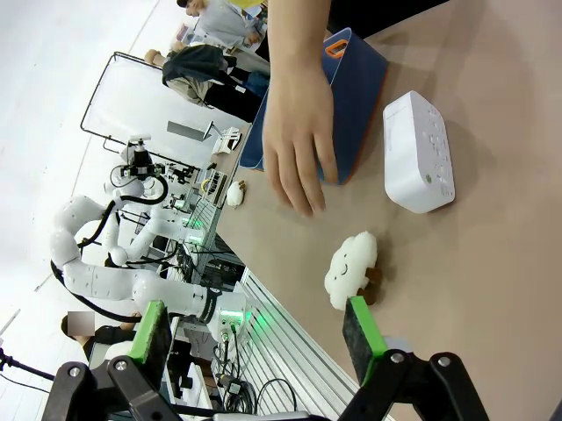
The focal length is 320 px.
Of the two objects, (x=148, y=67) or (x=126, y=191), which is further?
(x=148, y=67)

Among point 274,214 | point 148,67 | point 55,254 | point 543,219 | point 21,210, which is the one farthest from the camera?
point 21,210

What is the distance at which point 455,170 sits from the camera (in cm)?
32.6

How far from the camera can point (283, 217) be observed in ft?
2.31

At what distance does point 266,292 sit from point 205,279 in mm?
1512

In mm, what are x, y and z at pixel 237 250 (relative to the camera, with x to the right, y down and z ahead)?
(-128, 98, 913)

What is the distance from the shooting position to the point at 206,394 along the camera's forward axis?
1068mm

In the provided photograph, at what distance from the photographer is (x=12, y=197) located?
358.2 cm

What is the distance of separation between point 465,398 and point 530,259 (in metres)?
0.22

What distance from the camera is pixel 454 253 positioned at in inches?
11.72

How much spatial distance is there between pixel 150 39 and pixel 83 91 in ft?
4.21

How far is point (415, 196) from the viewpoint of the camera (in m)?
0.31

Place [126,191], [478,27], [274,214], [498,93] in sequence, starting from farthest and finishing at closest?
[126,191] → [274,214] → [478,27] → [498,93]

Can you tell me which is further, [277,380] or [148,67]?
[148,67]

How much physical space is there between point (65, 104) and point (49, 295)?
2979mm

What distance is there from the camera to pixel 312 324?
47.9 centimetres

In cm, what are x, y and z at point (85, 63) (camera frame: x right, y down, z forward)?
(-283.8, -221.9, 360.8)

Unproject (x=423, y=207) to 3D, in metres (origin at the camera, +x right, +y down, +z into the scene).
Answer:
(0.155, -0.010, 0.324)

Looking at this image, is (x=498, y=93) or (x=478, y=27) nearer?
(x=498, y=93)

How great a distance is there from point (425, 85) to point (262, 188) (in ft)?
1.88

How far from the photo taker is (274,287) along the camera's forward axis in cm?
63.5

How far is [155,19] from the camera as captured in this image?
12.972 ft

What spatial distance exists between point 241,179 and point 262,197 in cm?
30.1
